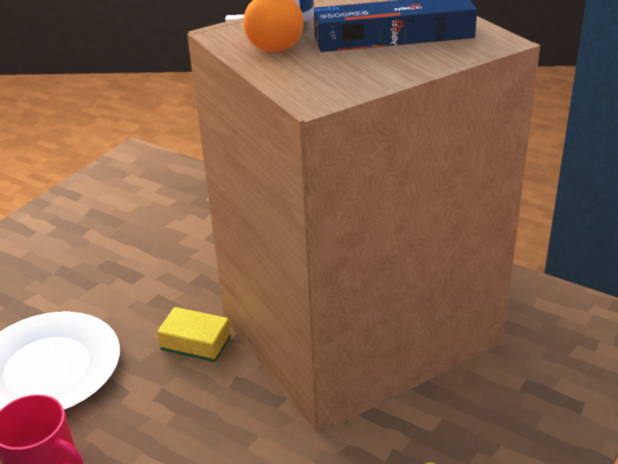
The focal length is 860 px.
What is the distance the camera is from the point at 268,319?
1.17m

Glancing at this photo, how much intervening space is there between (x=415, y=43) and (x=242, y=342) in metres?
0.53

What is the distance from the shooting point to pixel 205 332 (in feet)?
4.17

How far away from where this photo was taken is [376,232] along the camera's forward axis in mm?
1017

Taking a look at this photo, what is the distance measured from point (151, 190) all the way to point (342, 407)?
0.69m

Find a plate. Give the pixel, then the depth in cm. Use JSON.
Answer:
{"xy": [56, 357], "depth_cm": 129.0}

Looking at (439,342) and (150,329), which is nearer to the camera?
(439,342)

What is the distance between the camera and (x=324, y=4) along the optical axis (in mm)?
1139

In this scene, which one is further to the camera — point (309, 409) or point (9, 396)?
point (9, 396)

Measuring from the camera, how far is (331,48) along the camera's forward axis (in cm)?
101.4

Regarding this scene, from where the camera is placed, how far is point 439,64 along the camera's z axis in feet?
3.21

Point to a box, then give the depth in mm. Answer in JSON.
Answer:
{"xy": [393, 23], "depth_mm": 1006}

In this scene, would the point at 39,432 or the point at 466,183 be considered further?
the point at 39,432

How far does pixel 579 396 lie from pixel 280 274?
1.510 feet

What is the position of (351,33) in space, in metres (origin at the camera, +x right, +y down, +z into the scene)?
(0.050, -0.231, 1.007)

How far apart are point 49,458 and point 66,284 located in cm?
41.3

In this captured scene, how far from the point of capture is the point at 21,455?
1.06m

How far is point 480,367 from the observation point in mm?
1244

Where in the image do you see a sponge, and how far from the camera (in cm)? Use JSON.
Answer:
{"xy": [194, 334], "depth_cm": 126.9}

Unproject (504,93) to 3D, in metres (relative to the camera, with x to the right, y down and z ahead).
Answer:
(0.230, -0.162, 1.015)
